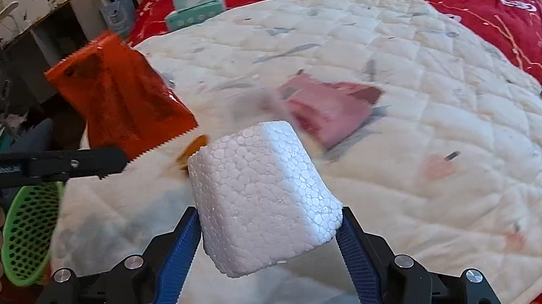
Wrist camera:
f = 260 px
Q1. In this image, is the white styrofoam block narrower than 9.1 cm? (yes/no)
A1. yes

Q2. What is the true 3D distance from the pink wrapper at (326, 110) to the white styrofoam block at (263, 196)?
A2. 14.6 cm

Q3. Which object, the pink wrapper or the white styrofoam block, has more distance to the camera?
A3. the pink wrapper

